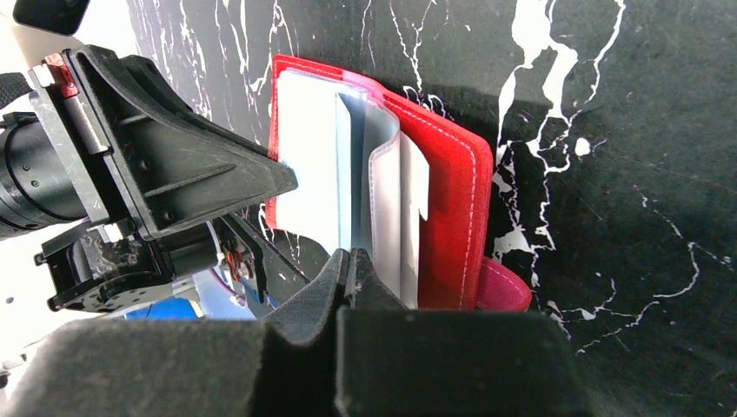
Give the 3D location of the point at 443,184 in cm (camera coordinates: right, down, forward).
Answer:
(2.6, -1.0, 13.3)

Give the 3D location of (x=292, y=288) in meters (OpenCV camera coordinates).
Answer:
(-0.064, 0.064, 0.315)

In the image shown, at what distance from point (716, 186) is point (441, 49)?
8.5cm

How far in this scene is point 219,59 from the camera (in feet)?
0.945

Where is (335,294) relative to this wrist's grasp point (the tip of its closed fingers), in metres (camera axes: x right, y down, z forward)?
(-0.001, 0.003, -0.055)

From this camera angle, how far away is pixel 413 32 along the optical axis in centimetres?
13.6

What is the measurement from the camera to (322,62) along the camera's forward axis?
0.605 ft

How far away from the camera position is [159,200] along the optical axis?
0.675ft

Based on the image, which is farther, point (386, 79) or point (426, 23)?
point (386, 79)

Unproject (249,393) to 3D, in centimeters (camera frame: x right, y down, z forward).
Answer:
(-1.1, 1.6, 3.3)

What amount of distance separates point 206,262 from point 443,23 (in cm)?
35.8

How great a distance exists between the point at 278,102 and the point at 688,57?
175 mm

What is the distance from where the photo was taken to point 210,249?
0.397m

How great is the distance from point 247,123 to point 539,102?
0.225 meters

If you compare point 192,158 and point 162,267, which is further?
point 162,267

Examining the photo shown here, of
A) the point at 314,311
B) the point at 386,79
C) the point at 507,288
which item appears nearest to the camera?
the point at 314,311

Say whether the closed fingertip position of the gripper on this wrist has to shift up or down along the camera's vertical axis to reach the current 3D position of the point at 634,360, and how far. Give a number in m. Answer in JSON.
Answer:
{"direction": "down", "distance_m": 0.025}

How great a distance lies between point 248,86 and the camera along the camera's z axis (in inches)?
10.25

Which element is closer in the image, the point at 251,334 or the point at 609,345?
the point at 251,334

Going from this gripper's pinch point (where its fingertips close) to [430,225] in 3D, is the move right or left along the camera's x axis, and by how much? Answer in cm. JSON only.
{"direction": "right", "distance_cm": 3.1}

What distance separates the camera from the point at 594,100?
96 mm

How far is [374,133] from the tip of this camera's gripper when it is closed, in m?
0.052

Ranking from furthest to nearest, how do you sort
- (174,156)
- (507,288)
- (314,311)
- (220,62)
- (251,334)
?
(220,62) → (174,156) → (507,288) → (314,311) → (251,334)

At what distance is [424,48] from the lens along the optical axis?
0.134 m

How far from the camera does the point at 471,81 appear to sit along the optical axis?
0.123 meters

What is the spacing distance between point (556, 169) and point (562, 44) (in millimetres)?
34

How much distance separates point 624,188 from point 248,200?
0.578 ft
